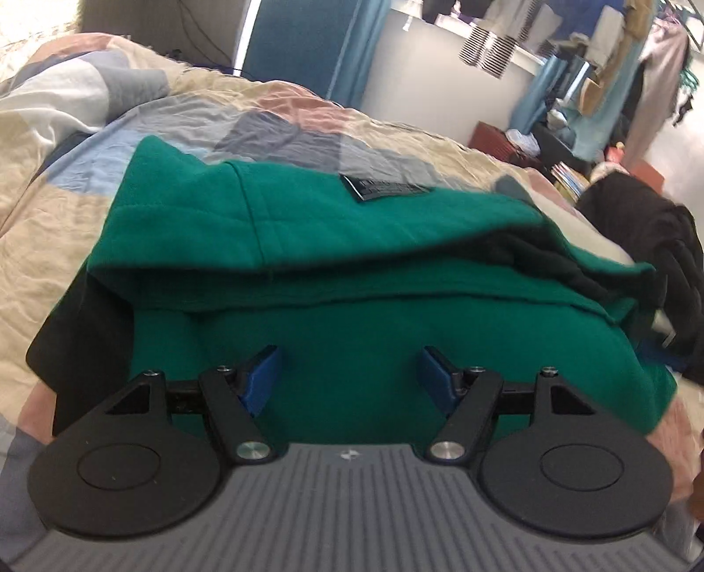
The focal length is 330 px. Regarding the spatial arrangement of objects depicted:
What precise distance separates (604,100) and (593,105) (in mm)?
73

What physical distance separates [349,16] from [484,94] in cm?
138.3

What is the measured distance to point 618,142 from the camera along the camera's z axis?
1.375 m

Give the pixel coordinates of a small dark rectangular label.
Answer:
(383, 187)

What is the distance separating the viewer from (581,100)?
1.115m

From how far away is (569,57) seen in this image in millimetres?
1031

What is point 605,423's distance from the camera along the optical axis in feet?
0.186

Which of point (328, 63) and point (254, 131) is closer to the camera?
point (254, 131)

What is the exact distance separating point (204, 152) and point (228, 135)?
0.064 meters

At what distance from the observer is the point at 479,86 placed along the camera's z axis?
1864mm

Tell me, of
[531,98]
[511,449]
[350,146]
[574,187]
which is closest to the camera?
[511,449]

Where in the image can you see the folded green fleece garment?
[308,264]

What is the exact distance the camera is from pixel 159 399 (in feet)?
0.241

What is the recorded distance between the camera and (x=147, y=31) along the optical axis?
793 millimetres

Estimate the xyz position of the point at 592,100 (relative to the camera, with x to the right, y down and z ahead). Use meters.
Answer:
(1.114, -0.815, 1.065)

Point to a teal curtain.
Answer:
(352,49)

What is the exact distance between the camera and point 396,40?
166.3 centimetres

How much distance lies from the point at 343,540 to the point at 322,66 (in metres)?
1.295

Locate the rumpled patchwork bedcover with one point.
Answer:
(66, 211)

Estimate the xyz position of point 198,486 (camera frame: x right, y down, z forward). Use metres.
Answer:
(-0.028, 0.038, 0.046)

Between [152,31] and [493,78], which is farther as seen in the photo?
[493,78]
